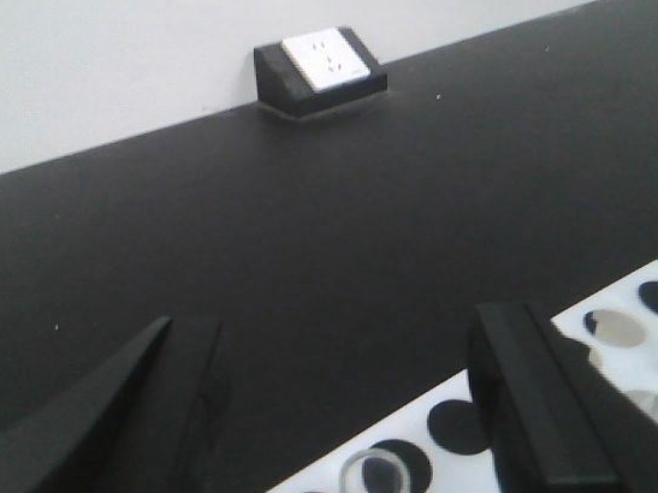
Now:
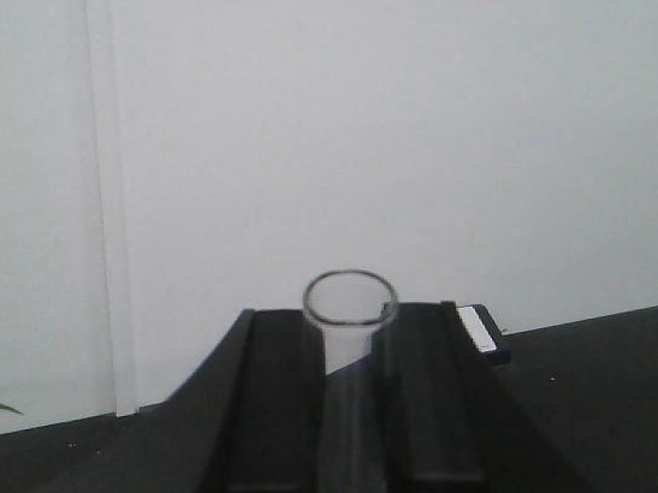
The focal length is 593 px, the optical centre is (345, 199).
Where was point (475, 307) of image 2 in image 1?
[340, 30]
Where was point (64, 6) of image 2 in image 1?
out of view
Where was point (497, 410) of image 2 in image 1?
on the gripper
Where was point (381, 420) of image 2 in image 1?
on the gripper
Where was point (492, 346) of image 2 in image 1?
[365, 72]
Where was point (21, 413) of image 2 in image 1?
out of view
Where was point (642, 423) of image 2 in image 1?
[546, 124]
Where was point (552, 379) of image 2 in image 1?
[438, 98]
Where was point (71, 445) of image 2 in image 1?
out of view
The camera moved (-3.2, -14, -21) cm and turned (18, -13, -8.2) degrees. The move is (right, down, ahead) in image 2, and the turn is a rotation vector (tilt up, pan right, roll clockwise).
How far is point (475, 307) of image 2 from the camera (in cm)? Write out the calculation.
Match in image 1: (340, 30)
Lens distortion: small
Without the rotation = (340, 30) rotated by (-18, 13, 8.2) degrees = (486, 230)
Parallax in y = 230 - 307 = -77 px
Pixels from centre = 230 - 199 = 31 px
Depth = (focal length × move down - pixels from centre × move ahead) / parallax = (593 × (-14) - 31 × (-21)) / (-77) = (-8302 - (-651)) / (-77) = -7651 / (-77) = 99.4 cm
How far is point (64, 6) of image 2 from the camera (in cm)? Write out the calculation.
Match in image 1: out of view, so can't triangulate
Depth ≈ 67.6 cm
